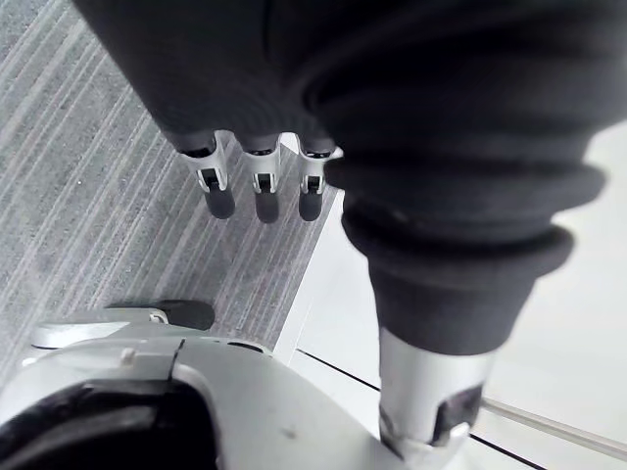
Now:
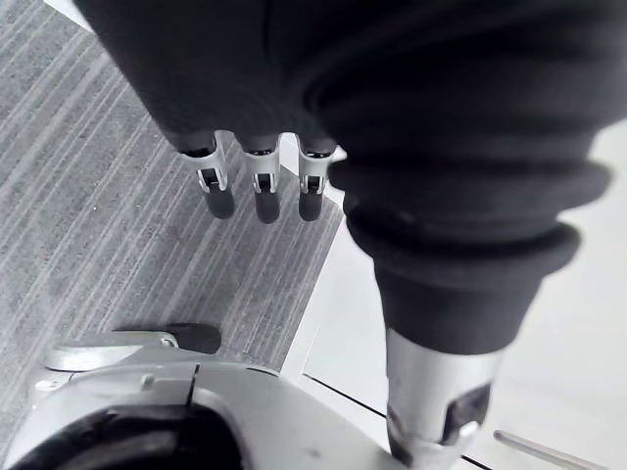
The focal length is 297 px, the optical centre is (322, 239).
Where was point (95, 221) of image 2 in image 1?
[80, 196]
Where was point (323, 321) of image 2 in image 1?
[317, 297]
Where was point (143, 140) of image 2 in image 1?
[127, 111]
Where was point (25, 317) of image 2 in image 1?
[15, 294]
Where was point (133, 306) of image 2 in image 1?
[124, 283]
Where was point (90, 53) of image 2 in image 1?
[67, 18]
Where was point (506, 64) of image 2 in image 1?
on the gripper
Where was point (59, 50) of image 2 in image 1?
[35, 15]
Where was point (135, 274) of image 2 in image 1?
[124, 250]
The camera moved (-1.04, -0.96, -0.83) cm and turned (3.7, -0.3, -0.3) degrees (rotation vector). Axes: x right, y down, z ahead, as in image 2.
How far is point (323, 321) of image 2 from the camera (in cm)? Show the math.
In image 1: (317, 297)
Lens distortion: small
Corrected for the turn = (317, 297) rotated by (-3.7, 0.3, 0.3) degrees = (318, 317)
Parallax in x = 318 - 323 = -5 px, too small to triangulate
Depth by eye ≈ 60.7 cm
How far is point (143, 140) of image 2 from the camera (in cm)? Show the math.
In image 1: (127, 111)
Lens distortion: small
Corrected for the turn = (127, 111) rotated by (-3.7, 0.3, 0.3) degrees = (135, 133)
Parallax in x = 135 - 143 = -8 px, too small to triangulate
Depth by eye ≈ 53.3 cm
